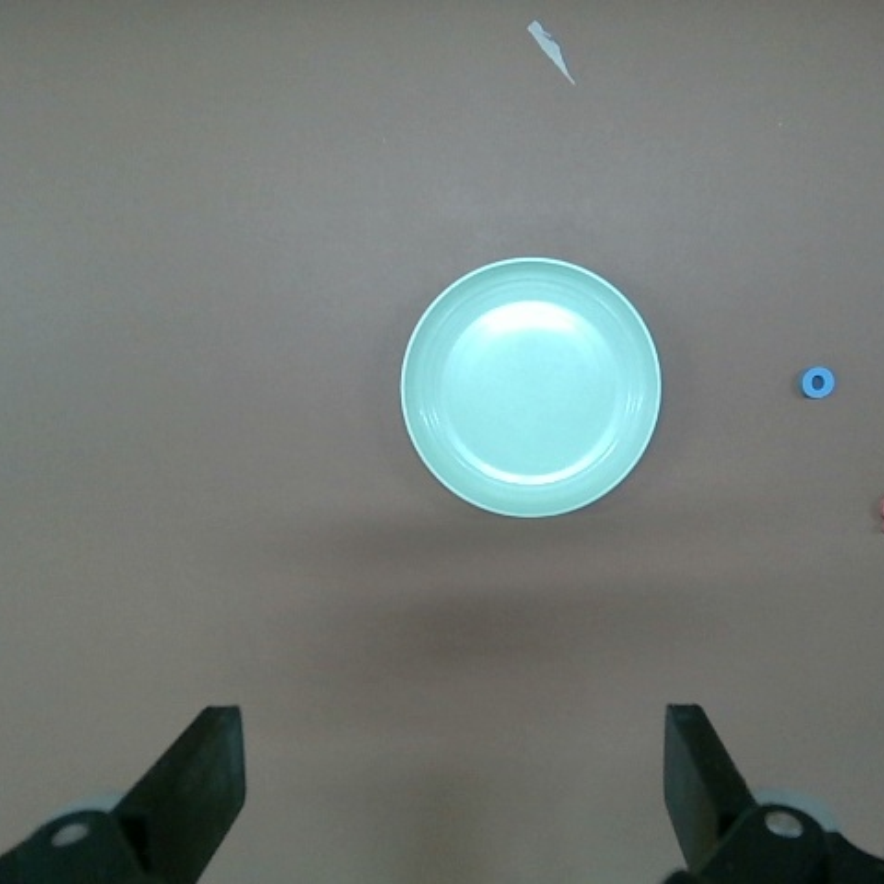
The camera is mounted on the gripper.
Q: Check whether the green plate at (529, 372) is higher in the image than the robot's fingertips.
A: Yes
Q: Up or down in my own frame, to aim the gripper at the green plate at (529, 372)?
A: Up
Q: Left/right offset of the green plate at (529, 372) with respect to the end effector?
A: Right 0.032 m
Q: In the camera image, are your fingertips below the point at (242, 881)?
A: No
